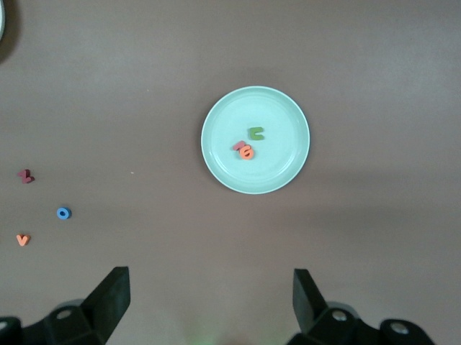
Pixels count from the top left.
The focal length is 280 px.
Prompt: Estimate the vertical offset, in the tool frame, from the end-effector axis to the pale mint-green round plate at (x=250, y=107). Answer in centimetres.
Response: up by 14.0 centimetres

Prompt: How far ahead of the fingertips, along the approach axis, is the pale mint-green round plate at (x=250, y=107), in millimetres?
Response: approx. 369 millimetres

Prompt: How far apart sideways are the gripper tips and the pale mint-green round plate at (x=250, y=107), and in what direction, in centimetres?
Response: right by 4.7 centimetres

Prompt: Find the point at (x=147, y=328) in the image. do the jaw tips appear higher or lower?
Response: higher

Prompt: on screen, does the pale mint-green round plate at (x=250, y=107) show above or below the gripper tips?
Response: above

